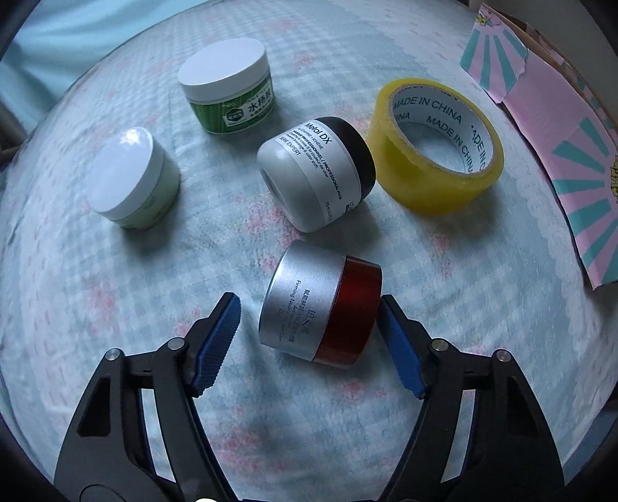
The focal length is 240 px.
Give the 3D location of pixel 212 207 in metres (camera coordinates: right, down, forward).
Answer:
(-0.063, -0.019, 0.146)

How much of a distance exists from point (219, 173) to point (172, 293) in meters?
0.087

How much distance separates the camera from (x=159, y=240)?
5.55 inches

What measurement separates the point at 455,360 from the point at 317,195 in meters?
0.086

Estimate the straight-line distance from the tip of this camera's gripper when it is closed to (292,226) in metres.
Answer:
0.043

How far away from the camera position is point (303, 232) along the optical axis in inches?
5.01

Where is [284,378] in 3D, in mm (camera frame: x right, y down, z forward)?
(-14, 78, 114)

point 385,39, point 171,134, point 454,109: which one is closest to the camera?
point 454,109

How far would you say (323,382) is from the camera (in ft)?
0.368

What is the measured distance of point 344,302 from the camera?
8.4cm

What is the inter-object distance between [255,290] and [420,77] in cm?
24.2

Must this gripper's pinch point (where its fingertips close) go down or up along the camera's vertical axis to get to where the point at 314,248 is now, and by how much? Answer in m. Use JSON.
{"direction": "up", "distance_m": 0.030}

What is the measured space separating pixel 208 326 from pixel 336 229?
8.9 centimetres

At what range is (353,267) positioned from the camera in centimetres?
9.3

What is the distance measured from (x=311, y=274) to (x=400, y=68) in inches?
8.87

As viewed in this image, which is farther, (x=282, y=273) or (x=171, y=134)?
(x=171, y=134)

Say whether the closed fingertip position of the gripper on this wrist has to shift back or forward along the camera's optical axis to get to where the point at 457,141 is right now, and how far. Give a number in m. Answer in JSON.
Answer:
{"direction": "forward", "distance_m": 0.023}

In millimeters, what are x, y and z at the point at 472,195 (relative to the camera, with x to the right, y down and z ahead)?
(96, -24, 115)

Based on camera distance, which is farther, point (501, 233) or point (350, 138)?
point (501, 233)

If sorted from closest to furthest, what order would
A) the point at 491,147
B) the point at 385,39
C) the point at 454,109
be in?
1. the point at 491,147
2. the point at 454,109
3. the point at 385,39

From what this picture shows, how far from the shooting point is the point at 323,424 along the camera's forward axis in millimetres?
104

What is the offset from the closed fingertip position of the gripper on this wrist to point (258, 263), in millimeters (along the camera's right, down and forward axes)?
(-29, -20, 4)

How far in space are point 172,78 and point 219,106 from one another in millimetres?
140

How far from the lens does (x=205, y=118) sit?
14.9 cm

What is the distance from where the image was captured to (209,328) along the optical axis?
81 mm

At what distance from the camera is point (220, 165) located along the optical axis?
6.12 inches
